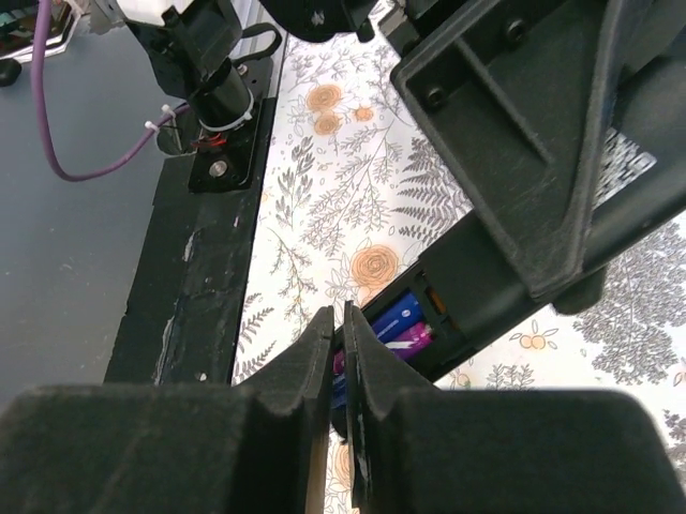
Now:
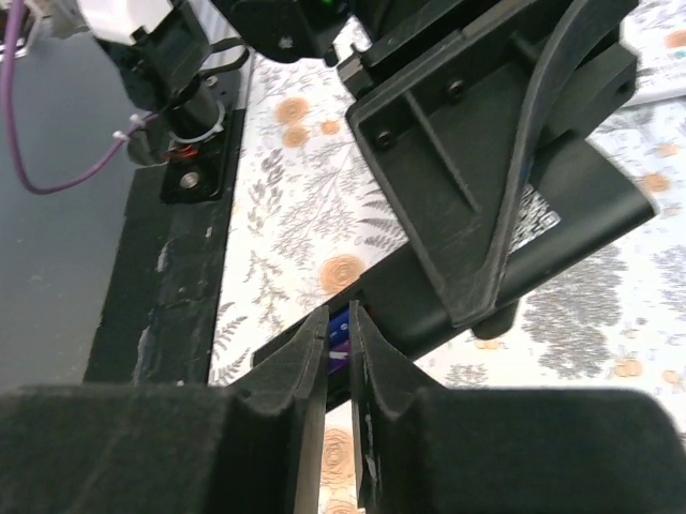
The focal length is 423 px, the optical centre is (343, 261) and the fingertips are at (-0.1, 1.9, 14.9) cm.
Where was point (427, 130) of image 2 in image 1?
[484, 78]
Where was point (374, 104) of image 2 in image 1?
[422, 58]
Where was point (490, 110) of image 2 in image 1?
[557, 50]
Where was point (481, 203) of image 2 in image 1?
[555, 153]
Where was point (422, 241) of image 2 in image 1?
[487, 203]
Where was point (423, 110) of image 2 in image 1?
[479, 58]
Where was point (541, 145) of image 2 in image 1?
[624, 79]
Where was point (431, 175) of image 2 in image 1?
[491, 131]
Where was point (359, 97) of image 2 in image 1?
[404, 55]
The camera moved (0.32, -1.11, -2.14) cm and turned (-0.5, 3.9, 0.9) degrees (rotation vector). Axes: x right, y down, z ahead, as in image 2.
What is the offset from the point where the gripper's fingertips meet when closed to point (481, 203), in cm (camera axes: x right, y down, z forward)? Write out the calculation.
In image 1: (555, 153)
Lens distortion: small
Without the rotation = (555, 153) rotated by (0.5, -3.9, -0.9) degrees = (519, 149)
Parallax in y = 149 - 203 = -54 px
Pixels from centre = 149 - 261 = -112 px
Depth = (focal length * move down - pixels from centre * move ahead) / parallax = (423 * (-1.11) - (-112) * (-2.14)) / (-54) = (-469.53 - 239.68) / (-54) = -709.21 / (-54) = 13.1 cm
Right of the camera = (x - centre x) * depth / focal length = (481 - 343) * 13.1 / 423 = 4.3 cm
Down from the camera = (y - centre y) * depth / focal length = (203 - 261) * 13.1 / 423 = -1.8 cm
From the fingertips = (right, down, depth) - fingertips = (4.3, -1.8, 13.1) - (-0.1, 1.9, 14.9) = (4.4, -3.7, -1.8) cm
Is that point where the fingertips would close? no
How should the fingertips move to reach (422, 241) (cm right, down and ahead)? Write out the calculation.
In image 1: (487, 203)
Lens distortion: small
Without the rotation = (487, 203) rotated by (0.5, -3.9, -0.9) degrees = (455, 198)
Parallax in y = 198 - 241 = -43 px
Pixels from centre = 198 - 261 = -63 px
Depth = (focal length * move down - pixels from centre * move ahead) / parallax = (423 * (-1.11) - (-63) * (-2.14)) / (-43) = (-469.53 - 134.82) / (-43) = -604.35 / (-43) = 14.1 cm
Right of the camera = (x - centre x) * depth / focal length = (422 - 343) * 14.1 / 423 = 2.6 cm
Down from the camera = (y - centre y) * depth / focal length = (241 - 261) * 14.1 / 423 = -0.7 cm
From the fingertips = (right, down, depth) - fingertips = (2.6, -0.7, 14.1) - (-0.1, 1.9, 14.9) = (2.7, -2.6, -0.8) cm
Is that point where the fingertips would close? no
